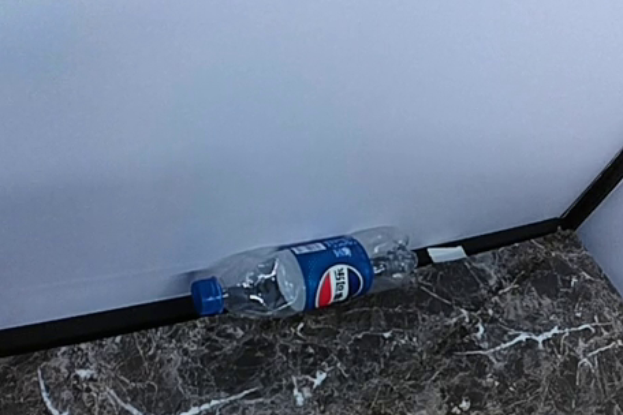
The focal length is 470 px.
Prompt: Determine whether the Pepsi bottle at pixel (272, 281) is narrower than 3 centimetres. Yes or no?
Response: no

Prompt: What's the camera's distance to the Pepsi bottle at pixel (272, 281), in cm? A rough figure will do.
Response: 40

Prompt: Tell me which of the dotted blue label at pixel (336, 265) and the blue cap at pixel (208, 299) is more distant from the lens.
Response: dotted blue label

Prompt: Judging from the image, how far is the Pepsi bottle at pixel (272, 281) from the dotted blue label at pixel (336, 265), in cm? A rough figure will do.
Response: 7

